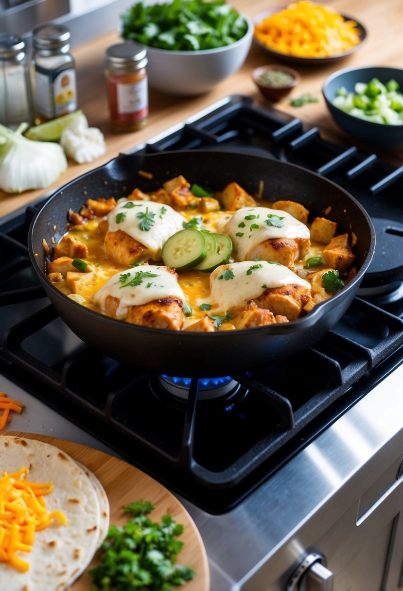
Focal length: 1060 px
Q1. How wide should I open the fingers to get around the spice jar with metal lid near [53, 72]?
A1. 0.05m

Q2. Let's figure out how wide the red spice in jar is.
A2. 0.05m

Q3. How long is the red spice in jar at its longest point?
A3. 0.10m

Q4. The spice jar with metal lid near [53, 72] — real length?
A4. 0.11m

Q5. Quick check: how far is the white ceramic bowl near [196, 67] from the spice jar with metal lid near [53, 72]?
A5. 0.18m

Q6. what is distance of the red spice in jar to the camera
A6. 1.22m

